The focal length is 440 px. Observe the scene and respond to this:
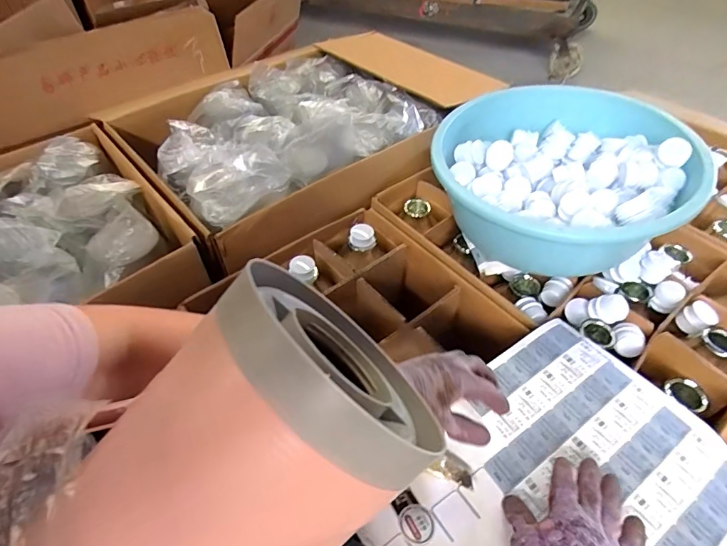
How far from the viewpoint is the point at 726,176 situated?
86.4cm

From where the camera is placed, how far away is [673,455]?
475 mm

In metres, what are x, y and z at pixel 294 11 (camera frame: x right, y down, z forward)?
(-0.207, -0.779, 1.291)

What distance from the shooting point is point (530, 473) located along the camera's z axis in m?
0.47

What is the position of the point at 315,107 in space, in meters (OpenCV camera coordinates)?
(-0.101, -0.342, 0.899)

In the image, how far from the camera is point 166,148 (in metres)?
0.76

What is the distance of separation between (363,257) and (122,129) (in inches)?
21.27

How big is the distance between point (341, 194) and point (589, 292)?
0.42 m

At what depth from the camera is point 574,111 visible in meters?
0.74

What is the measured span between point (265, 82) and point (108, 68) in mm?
332

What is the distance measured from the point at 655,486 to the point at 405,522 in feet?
0.85

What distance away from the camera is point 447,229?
0.77 m

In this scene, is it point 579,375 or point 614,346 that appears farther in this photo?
point 614,346

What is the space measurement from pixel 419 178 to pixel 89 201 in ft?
1.85

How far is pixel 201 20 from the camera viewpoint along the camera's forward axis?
1.02 m

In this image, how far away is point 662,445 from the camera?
482 mm

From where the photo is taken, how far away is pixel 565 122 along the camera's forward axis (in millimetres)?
758

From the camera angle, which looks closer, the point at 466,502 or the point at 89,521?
the point at 89,521

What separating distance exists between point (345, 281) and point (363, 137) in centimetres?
30.0

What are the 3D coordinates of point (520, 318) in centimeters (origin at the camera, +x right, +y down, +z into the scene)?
(22.6, 6.5, 63.1)

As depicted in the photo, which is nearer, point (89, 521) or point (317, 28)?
point (89, 521)

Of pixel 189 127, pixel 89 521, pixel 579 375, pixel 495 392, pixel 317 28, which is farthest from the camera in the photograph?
pixel 317 28

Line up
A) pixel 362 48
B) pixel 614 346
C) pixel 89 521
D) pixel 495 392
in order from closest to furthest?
pixel 89 521 → pixel 495 392 → pixel 614 346 → pixel 362 48
